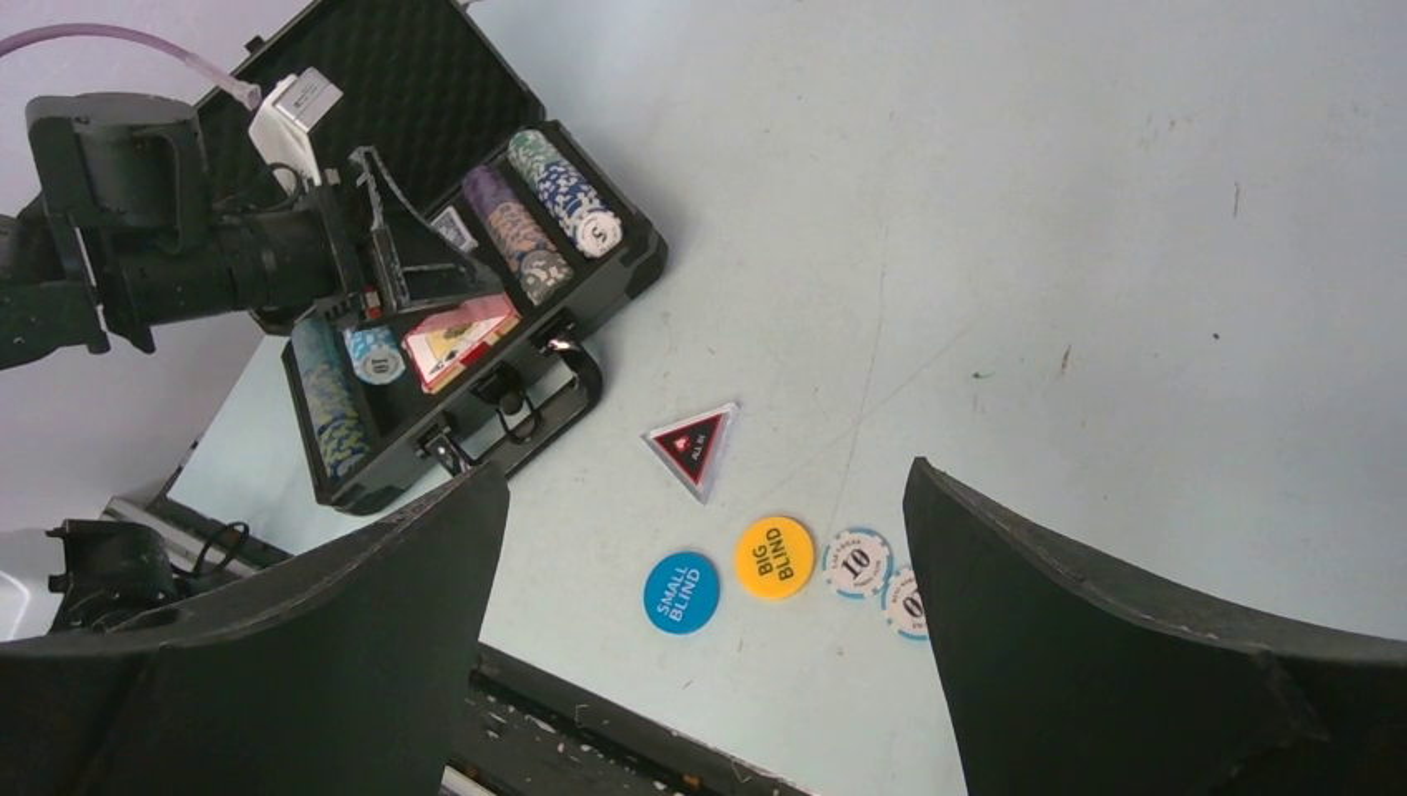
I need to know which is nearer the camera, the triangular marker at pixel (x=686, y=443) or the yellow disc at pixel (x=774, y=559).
The yellow disc
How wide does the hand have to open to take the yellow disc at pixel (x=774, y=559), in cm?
5 centimetres
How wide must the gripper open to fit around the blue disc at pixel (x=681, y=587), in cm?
5 centimetres
